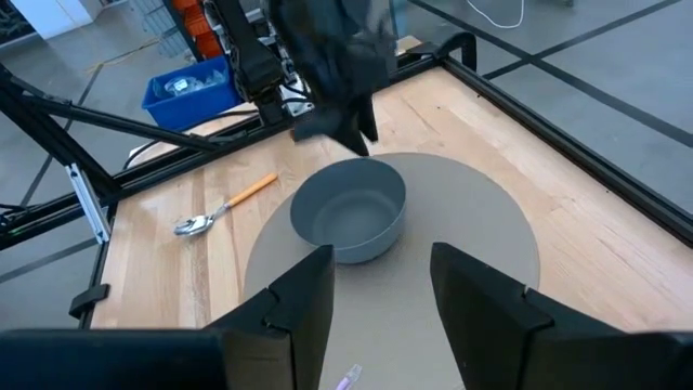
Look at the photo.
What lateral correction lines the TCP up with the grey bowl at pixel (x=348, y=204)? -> 1.4 cm left
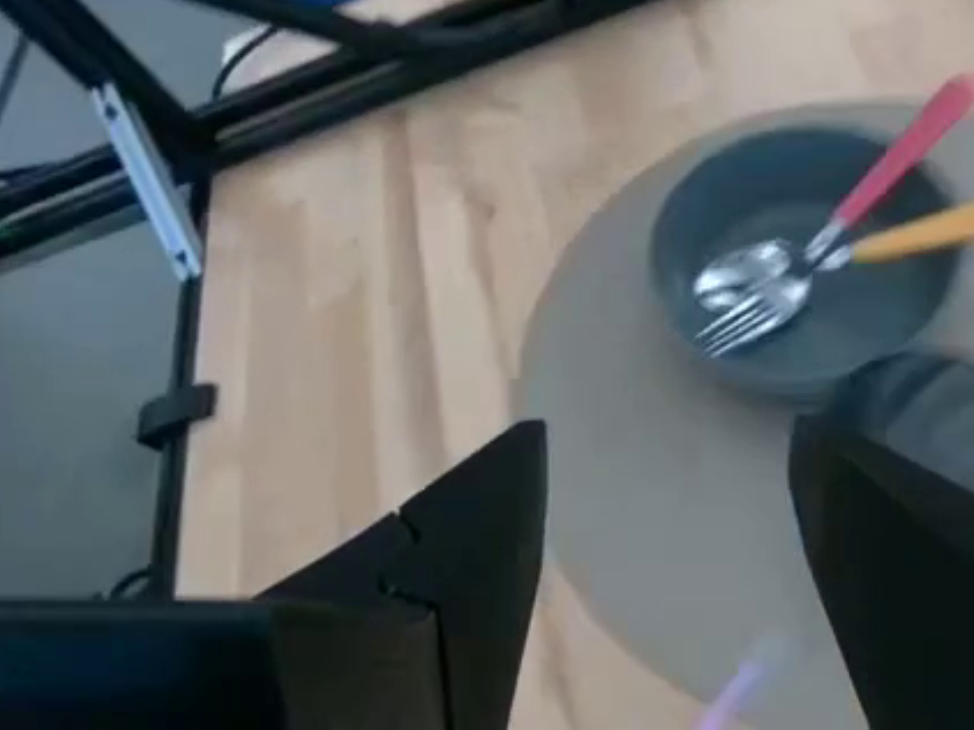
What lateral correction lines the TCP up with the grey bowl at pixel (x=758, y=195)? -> 8.1 cm right
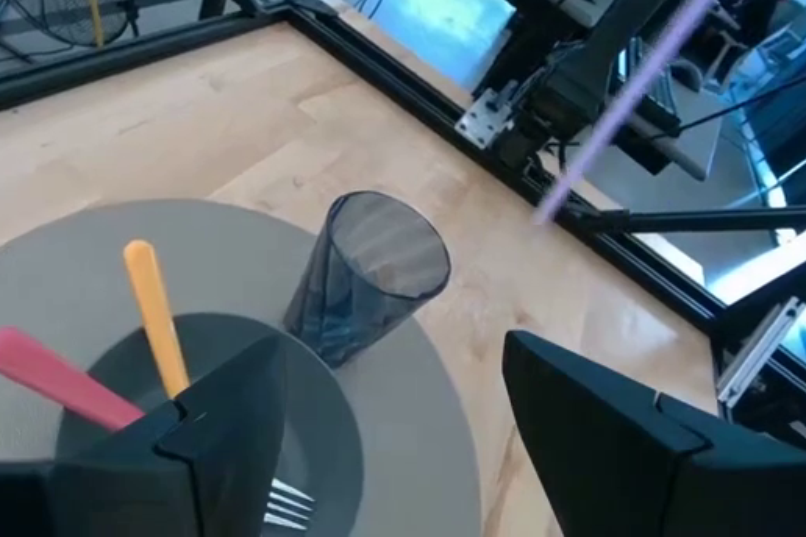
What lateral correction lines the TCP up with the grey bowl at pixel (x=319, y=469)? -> 2.7 cm left
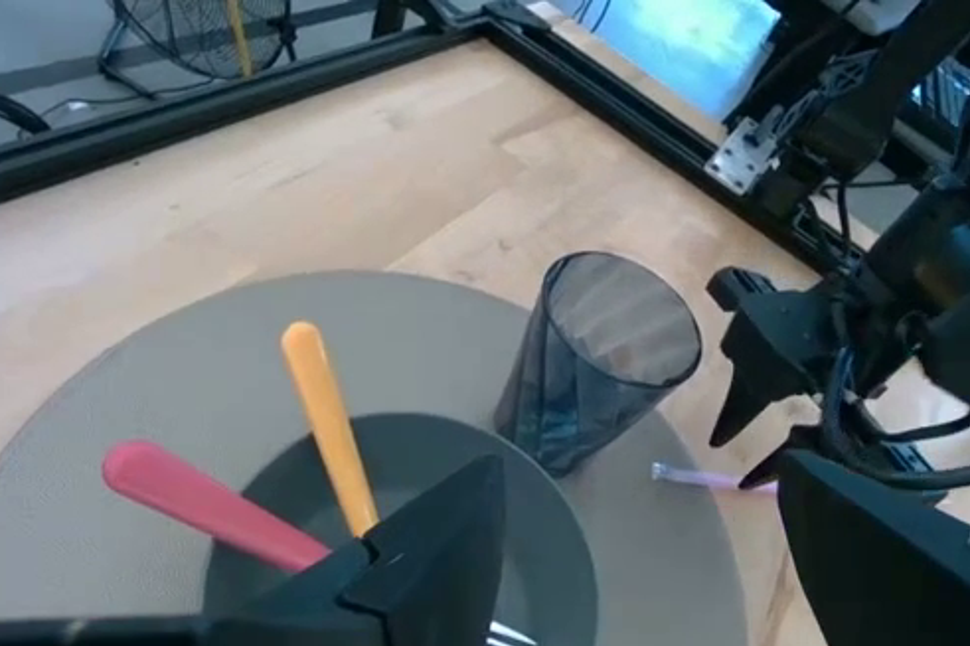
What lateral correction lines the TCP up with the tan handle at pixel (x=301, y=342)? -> 13.0 cm left
